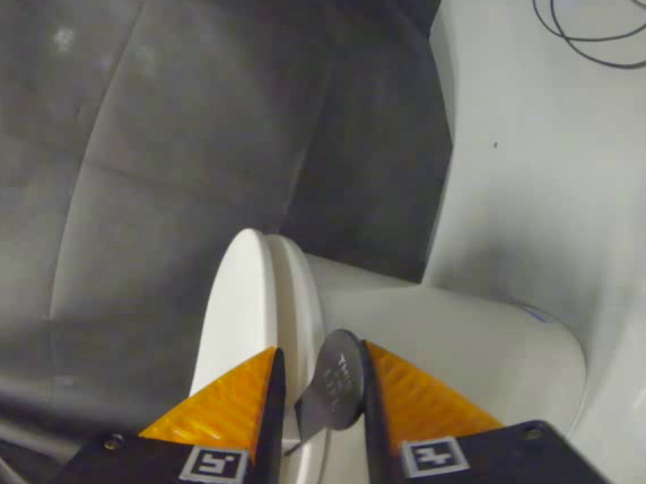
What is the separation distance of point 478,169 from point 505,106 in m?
0.16

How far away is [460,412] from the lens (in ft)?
0.30

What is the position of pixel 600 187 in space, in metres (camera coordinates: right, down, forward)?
(0.375, -0.073, 0.393)

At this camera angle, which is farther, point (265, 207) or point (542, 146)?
point (265, 207)

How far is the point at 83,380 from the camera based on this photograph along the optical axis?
607mm

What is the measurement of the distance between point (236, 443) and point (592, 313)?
1.522 ft

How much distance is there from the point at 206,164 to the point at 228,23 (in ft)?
1.00

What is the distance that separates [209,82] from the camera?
0.56 metres

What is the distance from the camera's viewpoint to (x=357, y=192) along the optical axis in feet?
2.35

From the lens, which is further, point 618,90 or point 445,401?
point 618,90

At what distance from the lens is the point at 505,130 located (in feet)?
1.98

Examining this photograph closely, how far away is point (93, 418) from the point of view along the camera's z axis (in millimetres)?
624

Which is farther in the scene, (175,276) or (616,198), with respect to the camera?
(175,276)

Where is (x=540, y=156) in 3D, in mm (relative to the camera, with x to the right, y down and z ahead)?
(358, -153, 518)

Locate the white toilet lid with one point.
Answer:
[254,287]

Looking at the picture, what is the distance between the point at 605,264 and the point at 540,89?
0.37 m

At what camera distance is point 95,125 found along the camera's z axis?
517 millimetres

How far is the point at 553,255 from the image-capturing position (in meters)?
0.46
